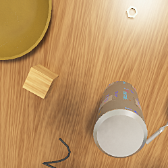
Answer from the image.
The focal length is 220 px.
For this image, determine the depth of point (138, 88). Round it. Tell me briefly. 32 cm from the camera.
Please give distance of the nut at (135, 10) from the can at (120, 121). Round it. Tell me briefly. approx 16 cm
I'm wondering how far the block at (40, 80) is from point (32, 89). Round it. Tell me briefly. Straight line: 2 cm.
